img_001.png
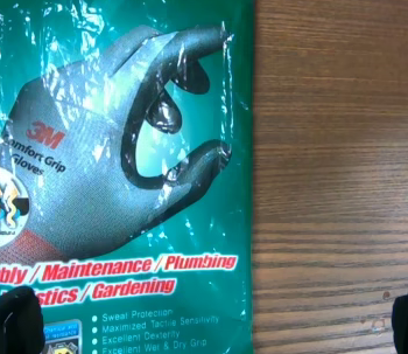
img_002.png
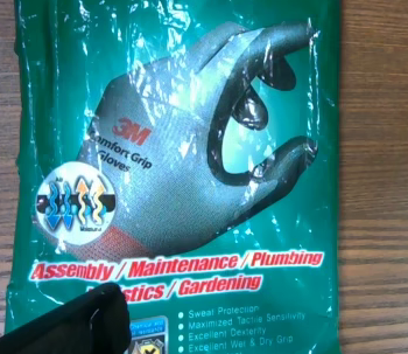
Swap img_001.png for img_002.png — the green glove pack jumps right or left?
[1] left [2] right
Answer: 2
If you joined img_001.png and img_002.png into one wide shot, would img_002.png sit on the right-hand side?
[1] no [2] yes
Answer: 1
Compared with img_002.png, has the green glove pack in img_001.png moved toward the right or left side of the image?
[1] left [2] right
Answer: 1
